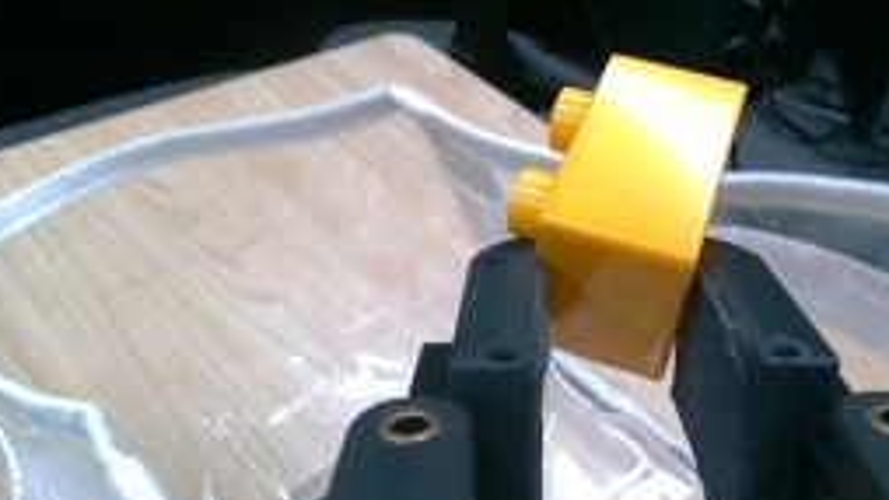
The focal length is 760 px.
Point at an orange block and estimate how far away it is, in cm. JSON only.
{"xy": [631, 208], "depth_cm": 10.5}
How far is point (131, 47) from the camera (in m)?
1.359
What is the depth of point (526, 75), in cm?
175.0
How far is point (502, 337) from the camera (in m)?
0.079
